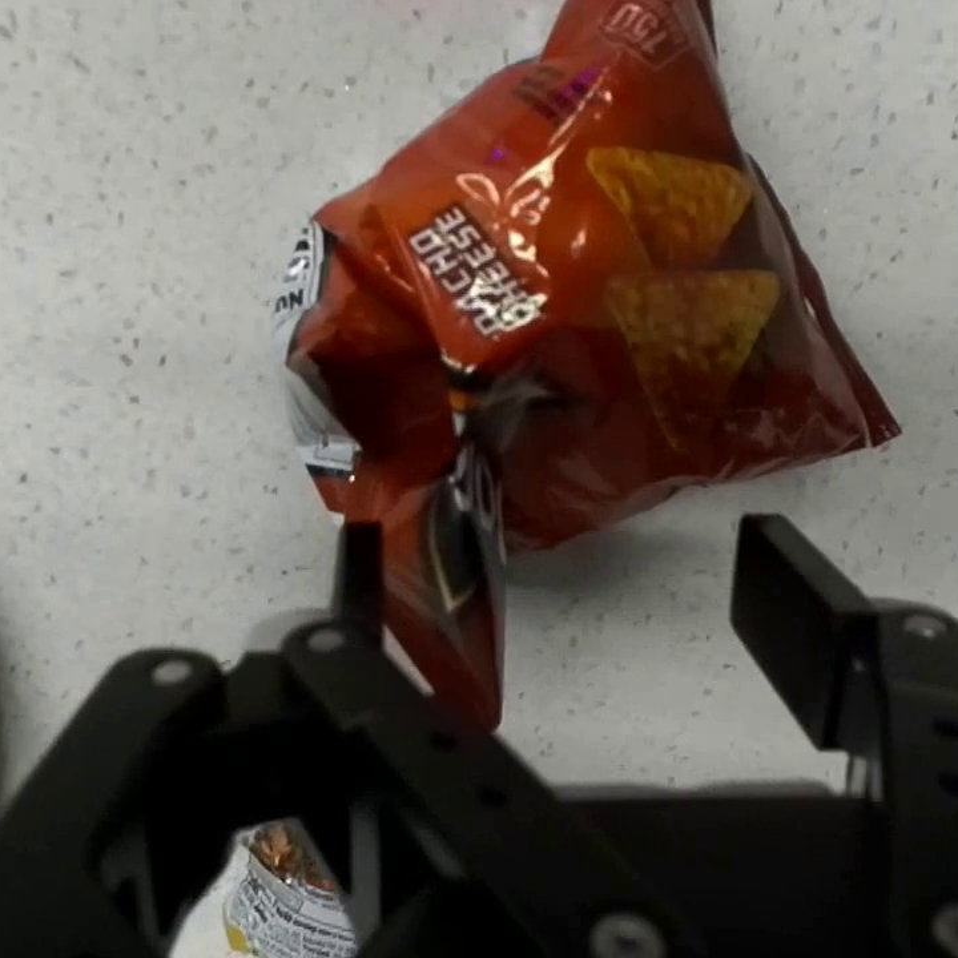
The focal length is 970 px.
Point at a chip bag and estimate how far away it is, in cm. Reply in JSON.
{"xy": [563, 347], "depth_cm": 17.8}
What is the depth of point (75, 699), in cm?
26.8
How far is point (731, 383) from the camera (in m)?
0.200
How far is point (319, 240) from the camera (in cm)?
19.7
